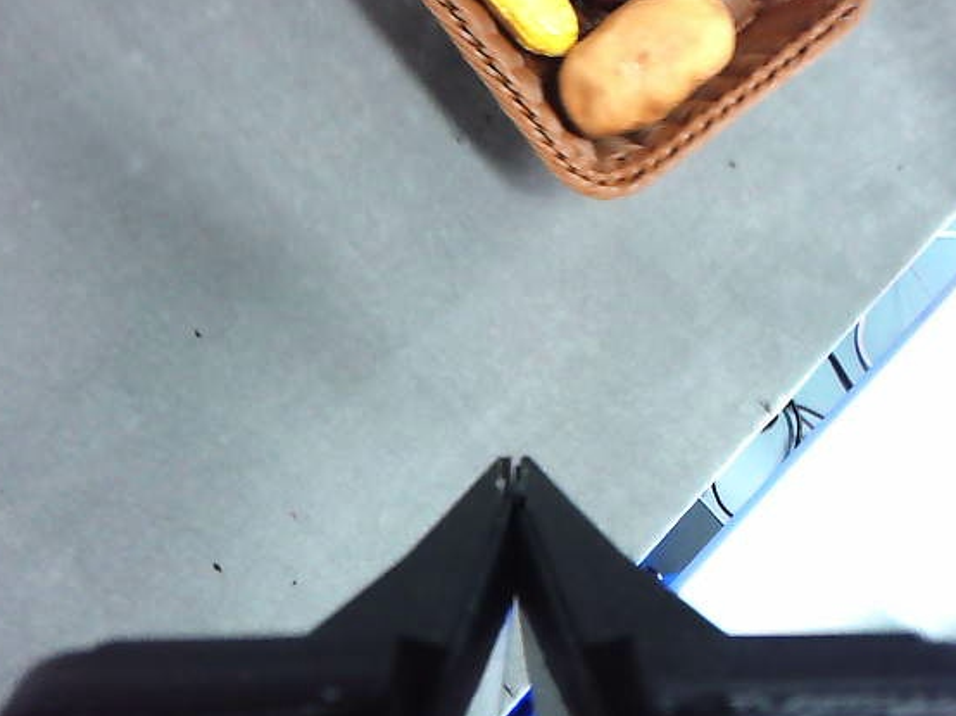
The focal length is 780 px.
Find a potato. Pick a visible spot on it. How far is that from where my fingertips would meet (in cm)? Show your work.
Where the fingertips would meet: at (512, 483), depth ≈ 13.3 cm
Potato: at (660, 47), depth ≈ 42.4 cm
Ahead = object depth − fingertip depth = 42.4 − 13.3 = 29.1 cm
Right of the fingertips ≈ 7.9 cm
Down from the fingertips ≈ -17.7 cm
Straight-line distance = √(ahead² + right² + down²) = √(29.1² + 7.9² + (-17.7)²) = 35.0 cm
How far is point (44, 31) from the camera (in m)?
0.46
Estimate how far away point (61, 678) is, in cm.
5.3
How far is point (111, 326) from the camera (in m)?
0.42
